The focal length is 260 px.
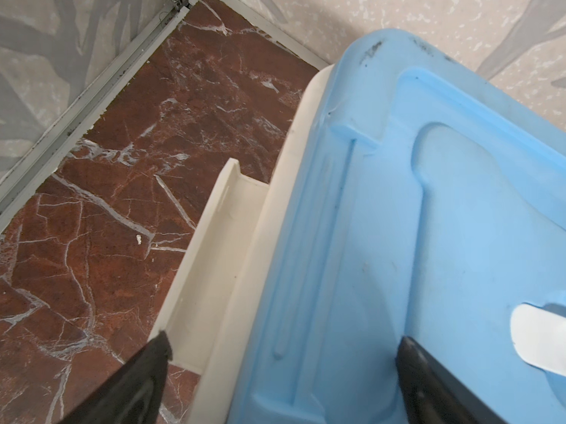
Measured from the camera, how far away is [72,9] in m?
0.25

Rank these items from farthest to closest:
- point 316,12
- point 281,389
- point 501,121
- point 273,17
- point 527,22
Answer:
point 273,17 → point 316,12 → point 527,22 → point 501,121 → point 281,389

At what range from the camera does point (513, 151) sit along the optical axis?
0.15 meters

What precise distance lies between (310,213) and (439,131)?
3.38 inches

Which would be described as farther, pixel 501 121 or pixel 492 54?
pixel 492 54

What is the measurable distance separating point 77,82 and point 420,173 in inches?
14.63

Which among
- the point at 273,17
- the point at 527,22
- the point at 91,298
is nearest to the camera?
the point at 91,298

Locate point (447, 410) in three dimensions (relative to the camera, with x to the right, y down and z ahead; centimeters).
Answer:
(4.3, 4.8, 6.7)

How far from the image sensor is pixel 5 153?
0.26m

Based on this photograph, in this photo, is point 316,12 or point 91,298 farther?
point 316,12

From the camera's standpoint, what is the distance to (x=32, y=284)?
219 mm

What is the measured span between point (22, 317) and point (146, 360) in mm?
220

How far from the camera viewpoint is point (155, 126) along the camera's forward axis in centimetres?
27.4

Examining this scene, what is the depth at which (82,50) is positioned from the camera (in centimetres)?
27.9

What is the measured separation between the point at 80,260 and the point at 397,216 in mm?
266

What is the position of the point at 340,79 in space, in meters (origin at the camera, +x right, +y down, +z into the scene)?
(0.027, -0.058, 0.119)

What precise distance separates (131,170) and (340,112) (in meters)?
0.23

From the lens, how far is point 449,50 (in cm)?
30.1

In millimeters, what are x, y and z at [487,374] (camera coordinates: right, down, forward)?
(89, 66, 113)

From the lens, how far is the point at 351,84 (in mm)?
115

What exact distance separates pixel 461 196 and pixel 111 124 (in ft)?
1.01

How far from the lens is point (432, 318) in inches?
4.29
